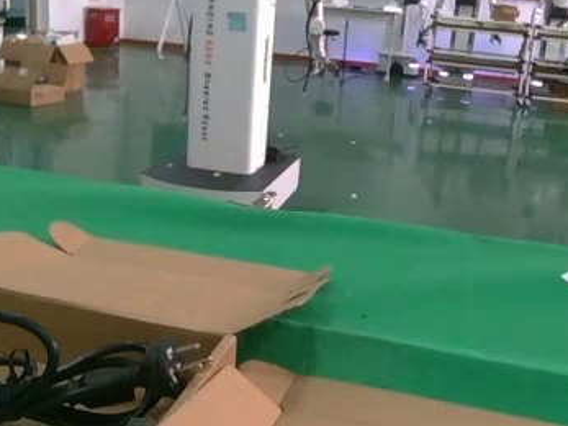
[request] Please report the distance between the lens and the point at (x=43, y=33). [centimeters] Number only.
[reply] 573.9
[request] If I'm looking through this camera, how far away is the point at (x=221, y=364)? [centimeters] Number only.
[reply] 41.6
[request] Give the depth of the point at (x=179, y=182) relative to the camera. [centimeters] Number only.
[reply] 255.0
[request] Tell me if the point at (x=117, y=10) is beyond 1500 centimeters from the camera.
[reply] No
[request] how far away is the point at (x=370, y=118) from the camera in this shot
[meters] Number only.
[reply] 4.846
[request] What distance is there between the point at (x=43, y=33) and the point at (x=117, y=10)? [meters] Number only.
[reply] 1.349
